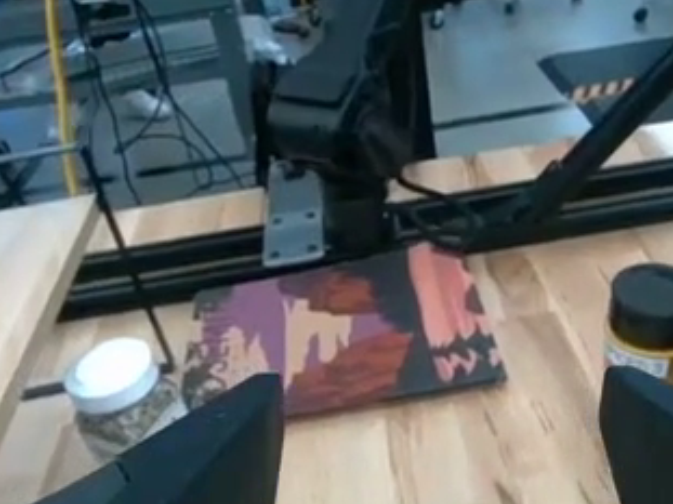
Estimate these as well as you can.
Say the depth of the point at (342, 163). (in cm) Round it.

53

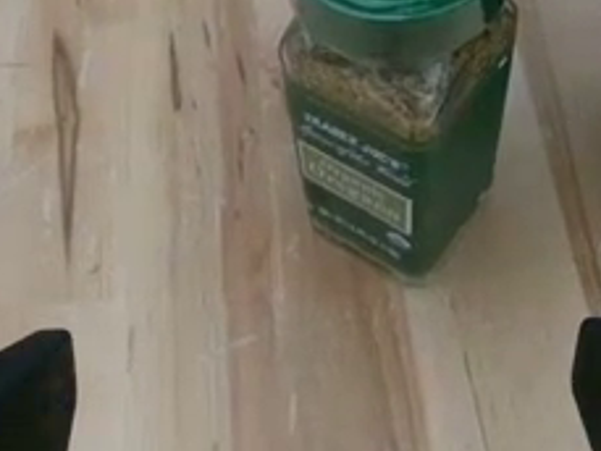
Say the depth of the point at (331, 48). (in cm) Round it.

18

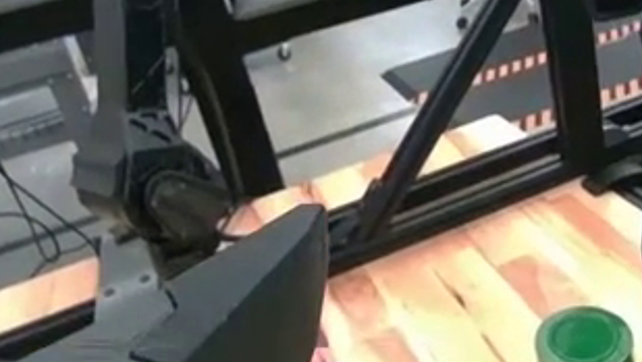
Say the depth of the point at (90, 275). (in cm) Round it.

69

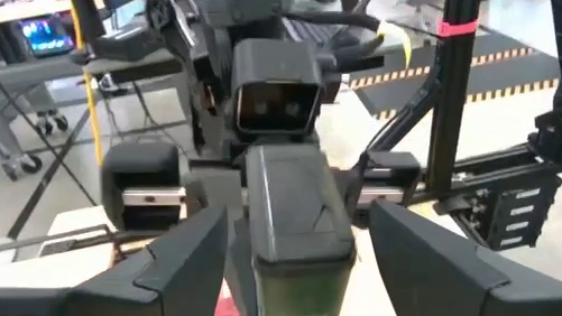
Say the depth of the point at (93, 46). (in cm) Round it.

85

